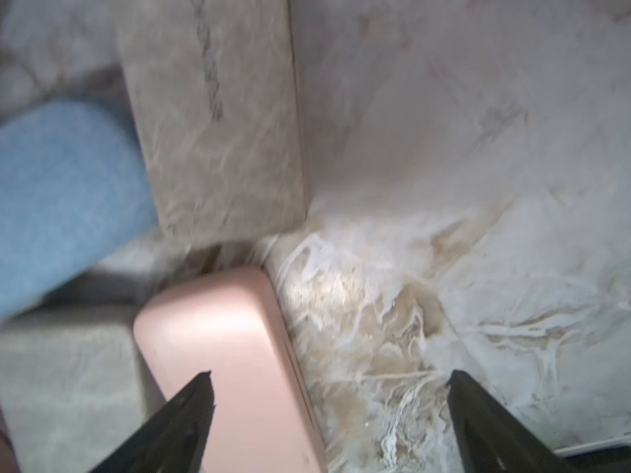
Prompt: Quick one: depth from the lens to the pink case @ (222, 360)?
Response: Approximately 14.4 centimeters.

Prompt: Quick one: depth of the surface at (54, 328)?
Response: Approximately 14.0 centimeters.

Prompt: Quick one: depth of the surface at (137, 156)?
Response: Approximately 12.2 centimeters.

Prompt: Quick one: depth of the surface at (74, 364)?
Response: Approximately 14.3 centimeters.

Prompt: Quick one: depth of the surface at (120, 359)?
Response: Approximately 14.4 centimeters.

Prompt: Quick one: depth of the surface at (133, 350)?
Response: Approximately 14.3 centimeters.

